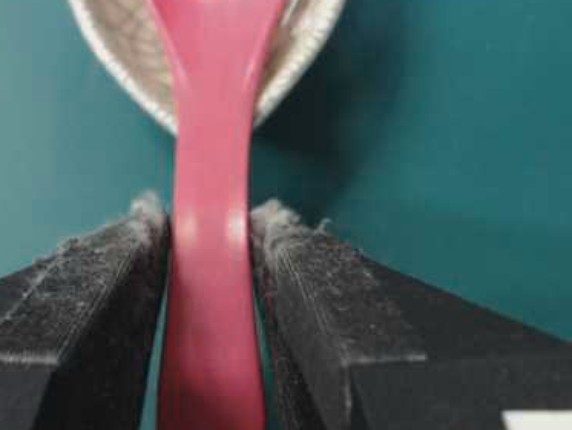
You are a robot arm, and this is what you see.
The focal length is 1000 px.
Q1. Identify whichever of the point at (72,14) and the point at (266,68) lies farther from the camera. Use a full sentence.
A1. Between the point at (72,14) and the point at (266,68), the greater distance from the camera belongs to the point at (72,14).

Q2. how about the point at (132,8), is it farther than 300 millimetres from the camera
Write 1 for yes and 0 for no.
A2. 0

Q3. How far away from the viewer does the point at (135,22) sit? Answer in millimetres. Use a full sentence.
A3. The point at (135,22) appears at a camera distance of 211 millimetres.

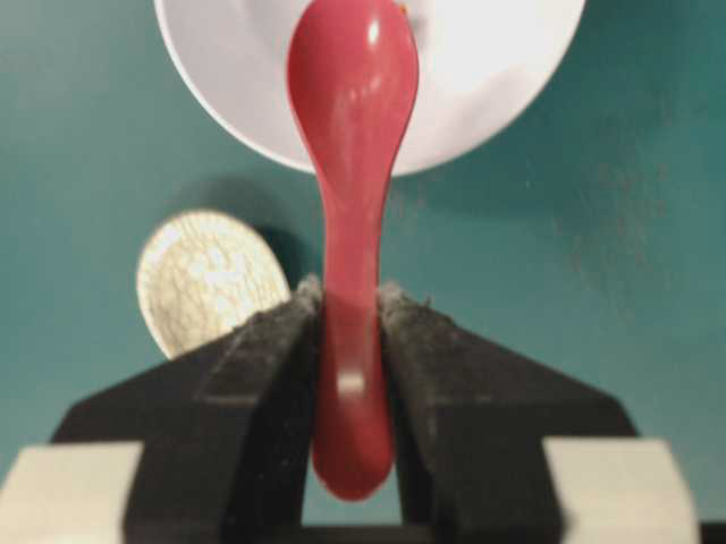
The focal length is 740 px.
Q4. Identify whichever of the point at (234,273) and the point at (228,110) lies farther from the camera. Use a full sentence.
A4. Between the point at (234,273) and the point at (228,110), the greater distance from the camera belongs to the point at (234,273).

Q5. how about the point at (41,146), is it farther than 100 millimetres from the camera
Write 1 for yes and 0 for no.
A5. 1

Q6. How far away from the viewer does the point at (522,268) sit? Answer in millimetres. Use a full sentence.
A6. The point at (522,268) appears at a camera distance of 314 millimetres.

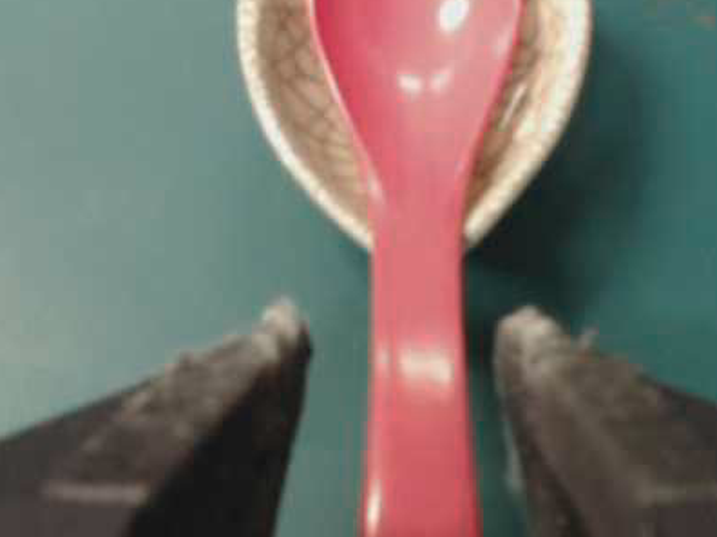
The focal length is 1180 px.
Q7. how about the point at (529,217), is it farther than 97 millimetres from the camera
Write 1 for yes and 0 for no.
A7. 1

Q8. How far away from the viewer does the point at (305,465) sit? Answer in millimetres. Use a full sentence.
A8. The point at (305,465) appears at a camera distance of 200 millimetres.

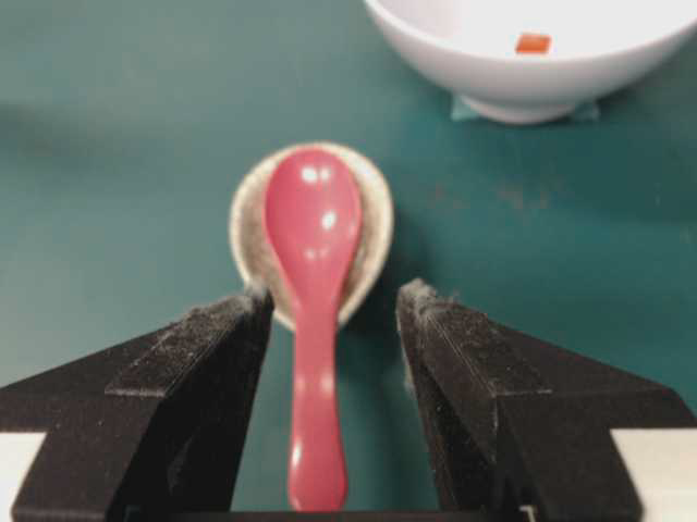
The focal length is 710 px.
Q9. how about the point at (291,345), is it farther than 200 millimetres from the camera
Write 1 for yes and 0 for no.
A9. 1

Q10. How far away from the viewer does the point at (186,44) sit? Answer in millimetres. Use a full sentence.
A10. The point at (186,44) appears at a camera distance of 401 millimetres.

